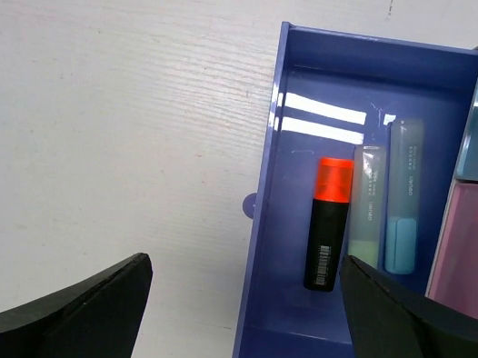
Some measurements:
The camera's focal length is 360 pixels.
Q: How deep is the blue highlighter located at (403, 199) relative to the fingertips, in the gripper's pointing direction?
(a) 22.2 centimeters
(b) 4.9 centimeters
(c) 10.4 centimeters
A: (c)
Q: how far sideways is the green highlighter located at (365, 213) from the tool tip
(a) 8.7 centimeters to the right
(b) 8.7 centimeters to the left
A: (a)
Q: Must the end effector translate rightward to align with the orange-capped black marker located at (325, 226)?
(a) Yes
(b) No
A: (a)
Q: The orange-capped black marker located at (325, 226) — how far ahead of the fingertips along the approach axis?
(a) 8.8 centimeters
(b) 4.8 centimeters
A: (a)
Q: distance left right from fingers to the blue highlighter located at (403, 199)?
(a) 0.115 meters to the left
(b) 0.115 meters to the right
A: (b)
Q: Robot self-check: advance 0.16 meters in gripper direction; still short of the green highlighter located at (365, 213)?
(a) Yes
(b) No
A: (b)
